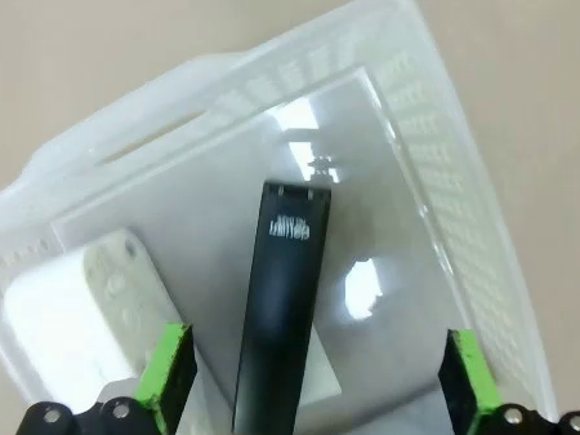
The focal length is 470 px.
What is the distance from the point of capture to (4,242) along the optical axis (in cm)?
19.6

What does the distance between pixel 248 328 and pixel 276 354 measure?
17mm

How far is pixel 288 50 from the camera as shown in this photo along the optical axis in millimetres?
147

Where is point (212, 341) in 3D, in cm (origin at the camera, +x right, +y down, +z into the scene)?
(-4.2, 6.8, 24.6)

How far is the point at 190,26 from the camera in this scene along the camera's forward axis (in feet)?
0.71

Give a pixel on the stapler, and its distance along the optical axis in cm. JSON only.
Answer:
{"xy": [282, 307], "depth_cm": 19.4}

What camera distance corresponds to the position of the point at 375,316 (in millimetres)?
238

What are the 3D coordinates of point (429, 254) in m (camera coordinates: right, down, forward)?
(0.071, 0.019, 0.231)

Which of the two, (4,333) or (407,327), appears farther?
(407,327)

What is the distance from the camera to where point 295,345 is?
19.7cm

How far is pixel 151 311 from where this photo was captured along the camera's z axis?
0.688ft

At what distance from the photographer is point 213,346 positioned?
24.7cm

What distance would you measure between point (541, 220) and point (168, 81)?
0.650 feet

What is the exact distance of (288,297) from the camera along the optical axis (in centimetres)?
19.4

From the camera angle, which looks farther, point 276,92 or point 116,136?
point 276,92

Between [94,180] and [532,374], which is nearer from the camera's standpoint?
[532,374]

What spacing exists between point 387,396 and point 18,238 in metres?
0.21

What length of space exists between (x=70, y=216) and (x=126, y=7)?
0.382ft
